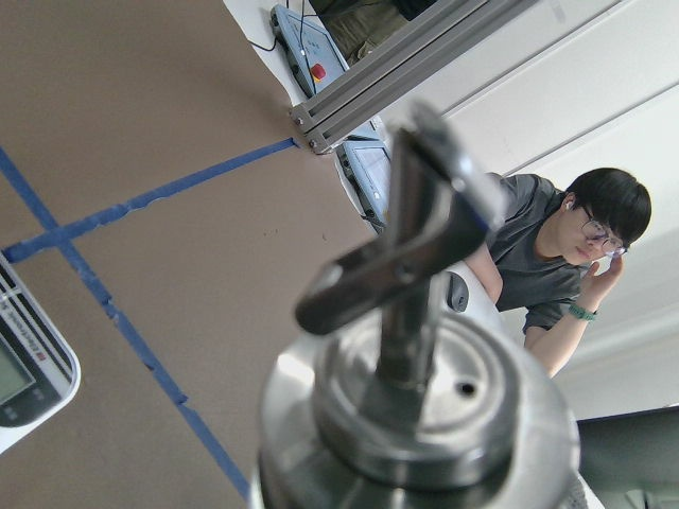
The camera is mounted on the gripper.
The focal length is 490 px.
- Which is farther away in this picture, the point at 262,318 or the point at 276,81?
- the point at 276,81
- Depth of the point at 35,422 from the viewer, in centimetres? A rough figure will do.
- 22 centimetres
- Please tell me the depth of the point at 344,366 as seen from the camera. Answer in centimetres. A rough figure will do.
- 16 centimetres
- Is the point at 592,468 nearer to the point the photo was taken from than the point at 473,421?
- no
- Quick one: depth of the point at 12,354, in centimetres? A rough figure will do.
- 23 centimetres
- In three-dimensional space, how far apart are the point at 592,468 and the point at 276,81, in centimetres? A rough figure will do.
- 81 centimetres
